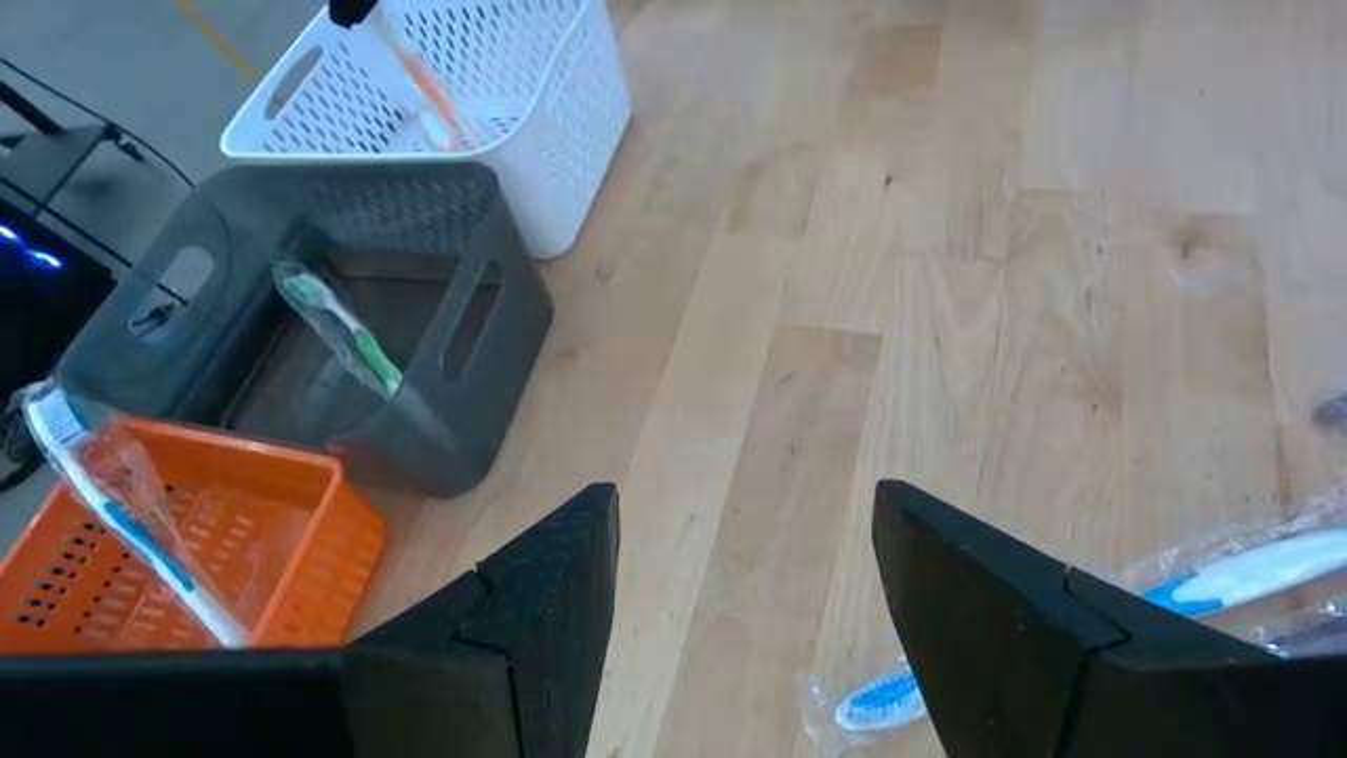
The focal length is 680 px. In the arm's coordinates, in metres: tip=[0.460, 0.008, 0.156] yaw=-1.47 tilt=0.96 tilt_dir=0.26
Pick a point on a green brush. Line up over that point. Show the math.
Green brush: pixel (367, 354)
Going straight down, the gripper lands at: (809, 685)
Offset right in the picture ≈ -0.210 m
Offset up in the picture ≈ 0.166 m
Picture right, in the arm's axes = (cos(yaw), sin(yaw)) = (cos(-1.47), sin(-1.47)) = (0.101, -0.995)
Picture up, in the arm's axes = (-sin(yaw), cos(yaw)) = (0.995, 0.101)
Move = offset right · picture right + offset up · picture up = -0.210 · (0.101, -0.995) + 0.166 · (0.995, 0.101) = (0.144, 0.226) m
Target = tip + move = (0.460, 0.008) + (0.144, 0.226) = (0.604, 0.234) m
Length of the move = √(0.144² + 0.226²) = 0.268 m
Lined up already (within 0.02 m)? 0.268 ≥ 0.02, so no
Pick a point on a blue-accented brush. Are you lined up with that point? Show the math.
Blue-accented brush: pixel (123, 512)
Going straight down, the gripper lands at: (809, 685)
Offset right in the picture ≈ -0.289 m
Offset up in the picture ≈ 0.074 m
Picture right, in the arm's axes = (cos(yaw), sin(yaw)) = (cos(-1.47), sin(-1.47)) = (0.101, -0.995)
Picture up, in the arm's axes = (-sin(yaw), cos(yaw)) = (0.995, 0.101)
Move = offset right · picture right + offset up · picture up = -0.289 · (0.101, -0.995) + 0.074 · (0.995, 0.101) = (0.044, 0.295) m
Target = tip + move = (0.460, 0.008) + (0.044, 0.295) = (0.504, 0.303) m
Length of the move = √(0.044² + 0.295²) = 0.298 m
Lined up (within 0.02 m)? 0.298 ≥ 0.02, so no
